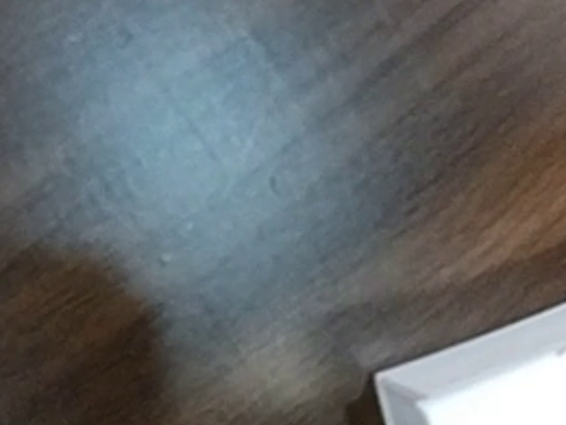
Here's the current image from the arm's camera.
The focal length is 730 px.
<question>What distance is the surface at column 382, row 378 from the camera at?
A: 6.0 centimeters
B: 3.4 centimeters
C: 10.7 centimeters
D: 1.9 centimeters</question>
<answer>C</answer>
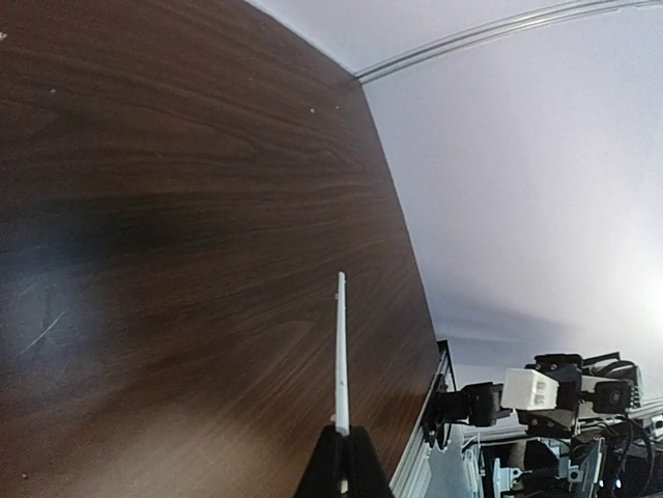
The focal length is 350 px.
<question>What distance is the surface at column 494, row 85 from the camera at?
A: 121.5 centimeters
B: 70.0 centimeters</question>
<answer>B</answer>
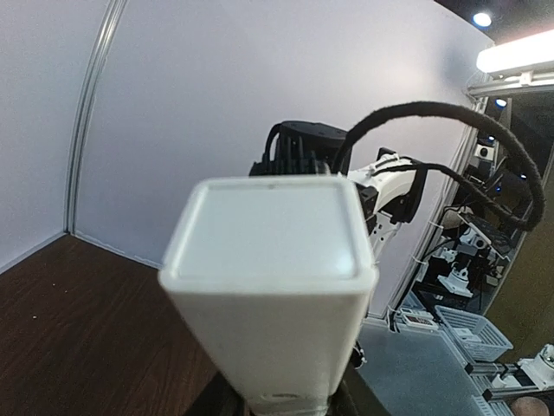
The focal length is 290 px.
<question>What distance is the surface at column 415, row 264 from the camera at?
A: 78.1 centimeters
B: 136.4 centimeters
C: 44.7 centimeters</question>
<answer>A</answer>
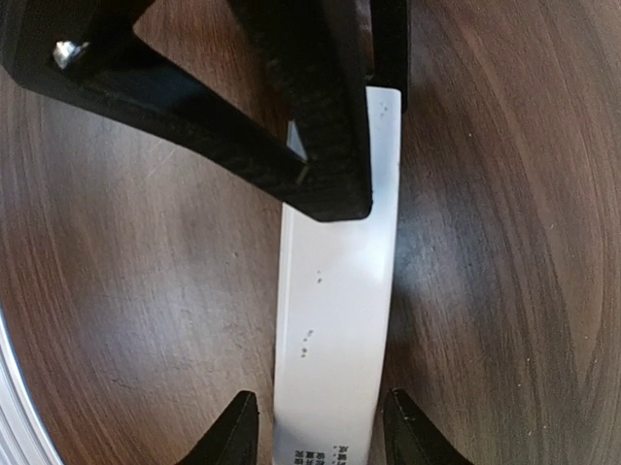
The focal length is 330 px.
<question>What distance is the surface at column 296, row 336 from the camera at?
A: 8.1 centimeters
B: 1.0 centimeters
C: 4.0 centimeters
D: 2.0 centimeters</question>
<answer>A</answer>
